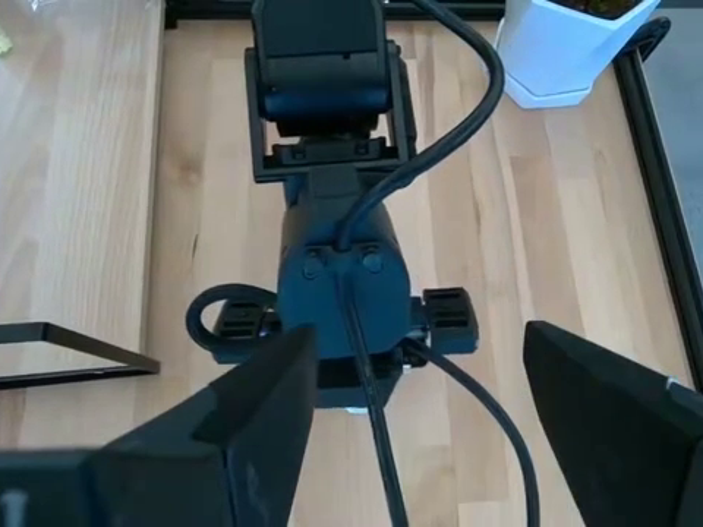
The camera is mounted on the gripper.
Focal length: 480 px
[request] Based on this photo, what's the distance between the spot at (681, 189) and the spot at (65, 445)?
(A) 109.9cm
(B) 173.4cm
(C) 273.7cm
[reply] B
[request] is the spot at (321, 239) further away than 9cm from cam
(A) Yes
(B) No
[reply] A
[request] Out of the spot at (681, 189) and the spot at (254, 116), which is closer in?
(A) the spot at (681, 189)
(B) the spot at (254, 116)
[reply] B
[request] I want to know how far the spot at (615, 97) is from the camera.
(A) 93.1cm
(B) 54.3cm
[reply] B
